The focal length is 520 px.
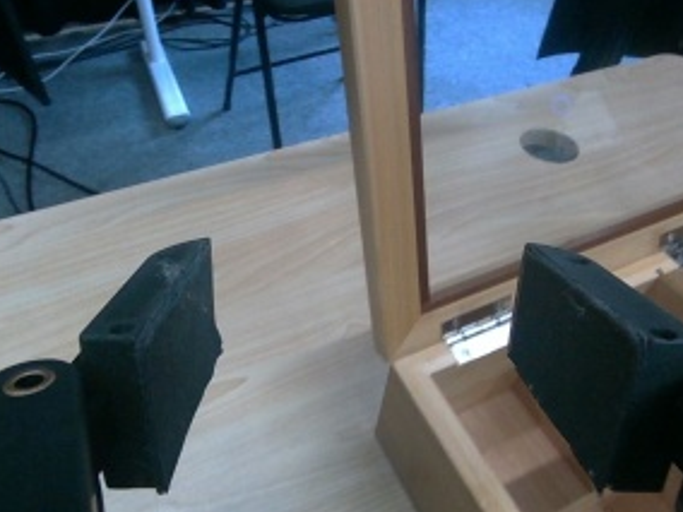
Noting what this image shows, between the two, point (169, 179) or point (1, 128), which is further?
point (1, 128)

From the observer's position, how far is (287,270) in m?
0.354

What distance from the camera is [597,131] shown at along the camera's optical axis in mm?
250

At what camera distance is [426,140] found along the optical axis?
204mm

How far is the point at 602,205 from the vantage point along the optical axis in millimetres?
261

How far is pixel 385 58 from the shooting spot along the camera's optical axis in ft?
0.563

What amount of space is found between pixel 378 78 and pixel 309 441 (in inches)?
7.46

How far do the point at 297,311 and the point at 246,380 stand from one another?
5.7cm

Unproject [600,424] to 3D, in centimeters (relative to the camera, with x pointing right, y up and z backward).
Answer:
(3.8, -2.5, -7.9)

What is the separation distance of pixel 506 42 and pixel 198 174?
0.271 m

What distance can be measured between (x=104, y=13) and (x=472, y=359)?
1.987 metres

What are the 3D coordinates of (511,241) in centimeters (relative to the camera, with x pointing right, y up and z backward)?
(7.6, 0.6, -23.9)

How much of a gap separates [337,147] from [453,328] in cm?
25.2

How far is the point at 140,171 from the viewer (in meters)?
1.319

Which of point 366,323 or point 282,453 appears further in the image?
point 366,323

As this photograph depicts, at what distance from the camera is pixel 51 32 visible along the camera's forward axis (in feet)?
5.692

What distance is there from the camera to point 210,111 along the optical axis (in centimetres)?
150.5

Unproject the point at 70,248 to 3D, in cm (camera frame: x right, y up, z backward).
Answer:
(-19.1, 0.5, -35.8)

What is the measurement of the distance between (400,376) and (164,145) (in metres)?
1.326

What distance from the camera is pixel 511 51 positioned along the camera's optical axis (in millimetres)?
223

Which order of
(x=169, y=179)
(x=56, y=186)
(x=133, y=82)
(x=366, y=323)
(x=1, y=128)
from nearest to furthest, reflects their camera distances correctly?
(x=366, y=323) → (x=169, y=179) → (x=56, y=186) → (x=1, y=128) → (x=133, y=82)

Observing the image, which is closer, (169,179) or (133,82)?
(169,179)

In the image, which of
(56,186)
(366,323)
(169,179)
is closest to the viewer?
(366,323)
